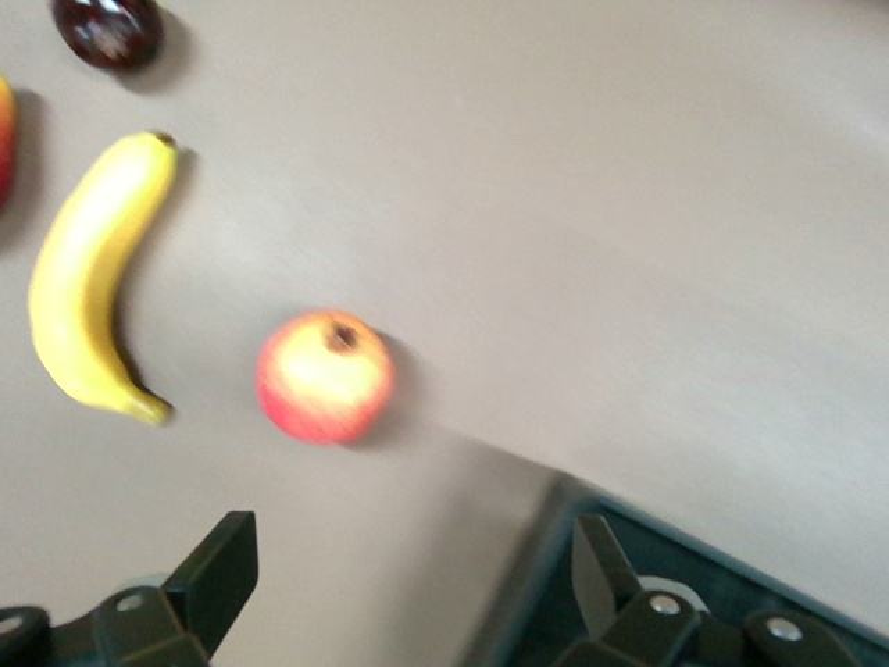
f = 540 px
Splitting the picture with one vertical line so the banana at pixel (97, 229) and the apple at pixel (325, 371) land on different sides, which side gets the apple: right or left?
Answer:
right
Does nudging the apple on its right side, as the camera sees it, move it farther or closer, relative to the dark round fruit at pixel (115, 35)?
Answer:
closer
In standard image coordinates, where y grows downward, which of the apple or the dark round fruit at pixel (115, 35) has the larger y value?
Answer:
the apple
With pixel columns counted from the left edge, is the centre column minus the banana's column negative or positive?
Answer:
positive
